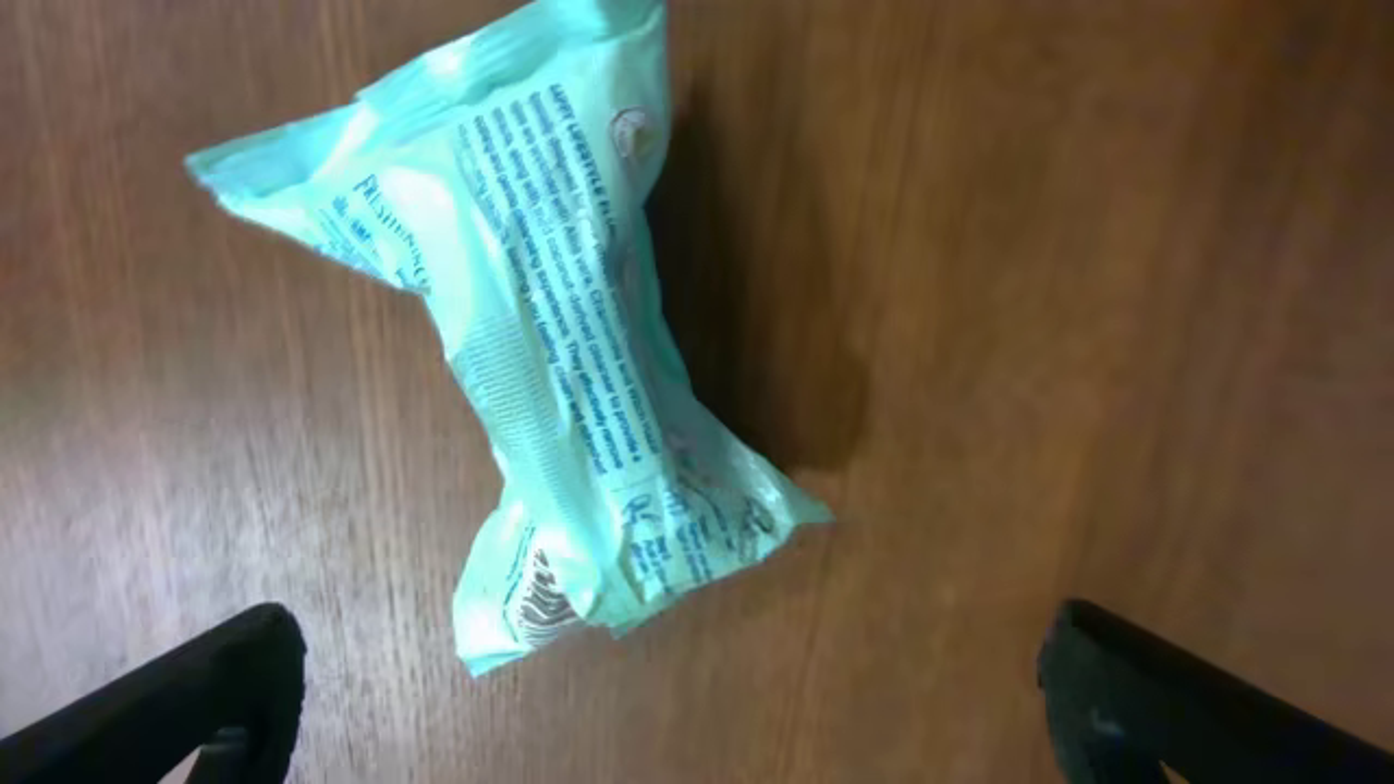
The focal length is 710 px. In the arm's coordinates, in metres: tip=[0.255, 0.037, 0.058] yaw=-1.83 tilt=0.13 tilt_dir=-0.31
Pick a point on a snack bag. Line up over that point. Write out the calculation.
Snack bag: at (467, 184)
Where the gripper would land: (692, 538)
Error right in the image ≈ -0.034 m
Error up in the image ≈ 0.058 m
Image right, in the arm's axes = (cos(yaw), sin(yaw)) = (cos(-1.83), sin(-1.83)) = (-0.256, -0.967)
Image up, in the arm's axes = (-sin(yaw), cos(yaw)) = (0.967, -0.256)
Move = error right × image right + error up × image up = -0.034 × (-0.256, -0.967) + 0.058 × (0.967, -0.256) = (0.065, 0.018) m
Target = tip + move = (0.255, 0.037) + (0.065, 0.018) = (0.320, 0.055) m
Distance to move = √(0.065² + 0.018²) = 0.067 m
Lined up before the move (within 0.02 m)? 0.067 ≥ 0.02, so no
